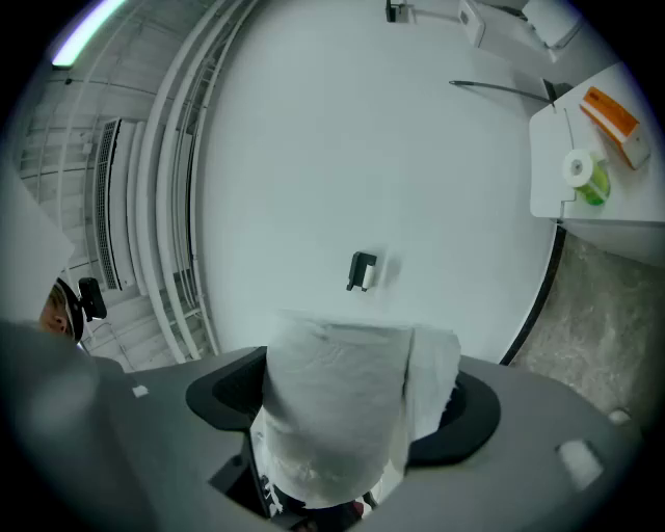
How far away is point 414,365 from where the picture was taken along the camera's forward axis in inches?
2.74

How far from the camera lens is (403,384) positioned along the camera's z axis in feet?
0.229

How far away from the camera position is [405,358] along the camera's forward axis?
76 millimetres

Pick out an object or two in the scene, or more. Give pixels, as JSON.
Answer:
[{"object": "new toilet paper roll", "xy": [333, 406]}]

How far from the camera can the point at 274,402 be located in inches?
2.86
